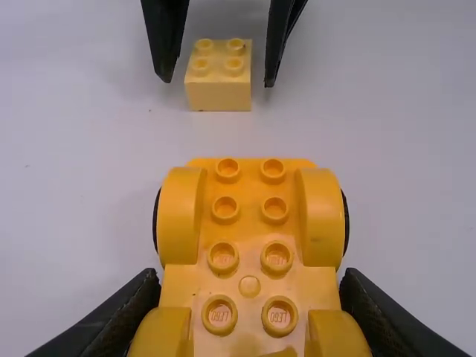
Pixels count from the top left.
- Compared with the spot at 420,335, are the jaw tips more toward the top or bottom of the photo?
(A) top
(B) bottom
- A
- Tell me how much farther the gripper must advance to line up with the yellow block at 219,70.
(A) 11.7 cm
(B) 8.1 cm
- B
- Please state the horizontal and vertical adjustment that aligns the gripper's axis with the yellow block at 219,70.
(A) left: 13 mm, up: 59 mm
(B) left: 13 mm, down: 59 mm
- A
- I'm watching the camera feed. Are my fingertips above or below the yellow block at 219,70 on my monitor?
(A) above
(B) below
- B
